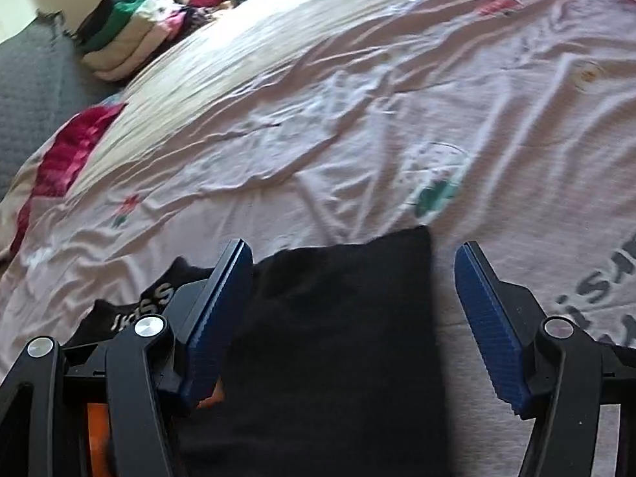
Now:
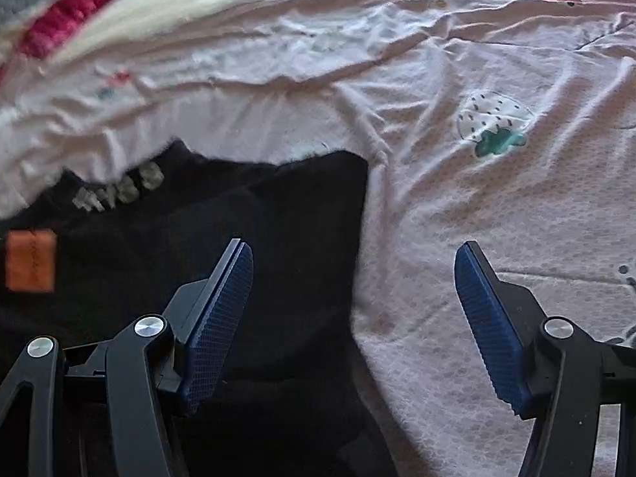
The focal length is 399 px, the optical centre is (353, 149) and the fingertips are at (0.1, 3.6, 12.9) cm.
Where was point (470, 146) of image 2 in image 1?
[409, 209]
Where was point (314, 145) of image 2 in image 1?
[287, 237]
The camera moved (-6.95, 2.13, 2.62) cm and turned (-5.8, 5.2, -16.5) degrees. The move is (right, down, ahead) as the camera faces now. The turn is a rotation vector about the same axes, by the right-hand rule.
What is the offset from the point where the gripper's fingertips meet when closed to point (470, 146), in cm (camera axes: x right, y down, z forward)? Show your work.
In image 1: (409, 209)
Lens distortion: small
Without the rotation = (409, 209) rotated by (5.8, -5.2, 16.5) degrees = (359, 176)
Shift in x = 359 - 470 = -111 px
Pixels from centre = 359 - 353 = 6 px
Depth = (focal length * move right - pixels from centre * move ahead) / shift = (399 * (-6.95) - 6 * 2.62) / (-111) = (-2773.05 - 15.72) / (-111) = -2788.77 / (-111) = 25.1 cm
Right of the camera ≈ 7.6 cm
Down from the camera ≈ -0.2 cm
Offset = (right, down, depth) - fingertips = (7.6, -0.2, 25.1) - (0.1, 3.6, 12.9) = (7.5, -3.8, 12.2) cm
Between the fingers? no
